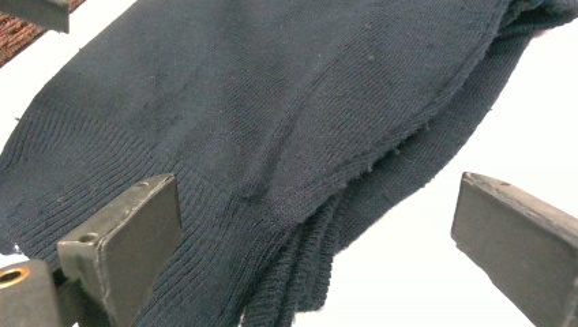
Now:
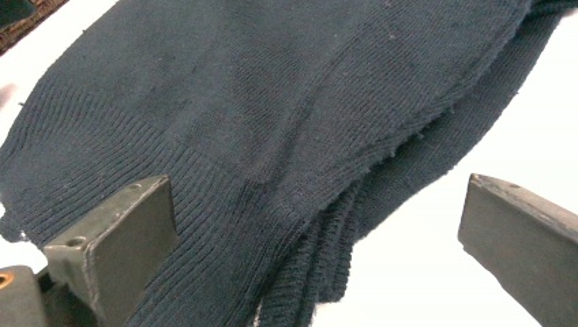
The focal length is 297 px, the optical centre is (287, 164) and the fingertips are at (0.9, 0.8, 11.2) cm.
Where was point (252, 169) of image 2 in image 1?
[238, 183]
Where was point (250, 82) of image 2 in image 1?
[237, 99]
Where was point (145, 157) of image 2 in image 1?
[137, 171]
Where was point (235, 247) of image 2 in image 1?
[221, 258]
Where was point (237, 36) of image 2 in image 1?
[227, 55]
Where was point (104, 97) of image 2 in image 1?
[98, 113]
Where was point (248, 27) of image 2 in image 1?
[238, 47]
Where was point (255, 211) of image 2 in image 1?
[240, 224]
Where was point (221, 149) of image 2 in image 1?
[209, 164]
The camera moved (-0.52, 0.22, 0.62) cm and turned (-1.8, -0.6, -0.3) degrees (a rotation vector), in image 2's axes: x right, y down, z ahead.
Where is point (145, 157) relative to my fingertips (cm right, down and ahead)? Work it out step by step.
Match in image 1: (137, 171)
Lens distortion: small
Without the rotation = (137, 171) rotated by (1.8, 0.6, 0.3) degrees = (141, 161)
Parallax in x = 141 - 145 = -4 px, too small to triangulate
Depth by eye: about 15.7 cm
Right of the camera = (x - centre x) * depth / focal length = (145 - 287) * 15.7 / 297 = -7.5 cm
Down from the camera = (y - centre y) * depth / focal length = (157 - 164) * 15.7 / 297 = -0.4 cm
From the fingertips = (right, down, depth) - fingertips = (-7.5, -0.4, 15.7) - (0.9, 0.8, 11.2) = (-8.4, -1.2, 4.5) cm
Is that point where the fingertips would close? no
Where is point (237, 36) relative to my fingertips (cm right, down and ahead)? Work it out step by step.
Match in image 1: (227, 55)
Lens distortion: small
Without the rotation = (227, 55) rotated by (1.8, 0.6, 0.3) degrees = (230, 44)
Parallax in y = 44 - 36 = 8 px, too small to triangulate
Depth by eye: about 19.4 cm
Right of the camera = (x - centre x) * depth / focal length = (237 - 287) * 19.4 / 297 = -3.3 cm
Down from the camera = (y - centre y) * depth / focal length = (36 - 164) * 19.4 / 297 = -8.4 cm
From the fingertips = (right, down, depth) - fingertips = (-3.3, -8.4, 19.4) - (0.9, 0.8, 11.2) = (-4.2, -9.2, 8.2) cm
Is that point where the fingertips would close? no
